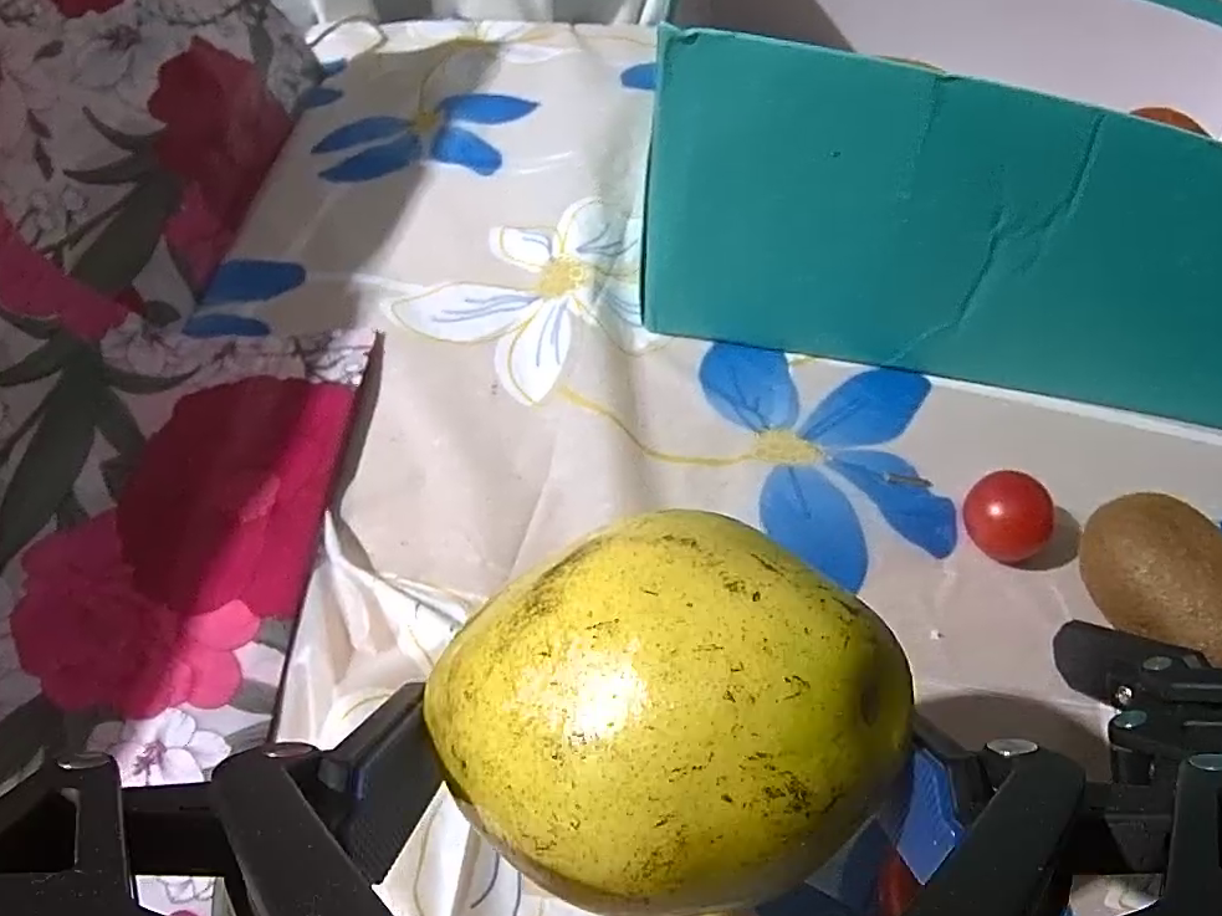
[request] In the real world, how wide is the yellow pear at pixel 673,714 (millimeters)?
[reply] about 54 mm
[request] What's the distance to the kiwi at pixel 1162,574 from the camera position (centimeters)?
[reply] about 21.5 cm
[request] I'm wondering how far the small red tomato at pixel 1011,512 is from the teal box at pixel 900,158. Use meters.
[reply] about 0.104 m
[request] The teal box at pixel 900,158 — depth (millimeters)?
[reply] about 247 mm
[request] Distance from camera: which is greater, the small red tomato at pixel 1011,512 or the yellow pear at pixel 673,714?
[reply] the small red tomato
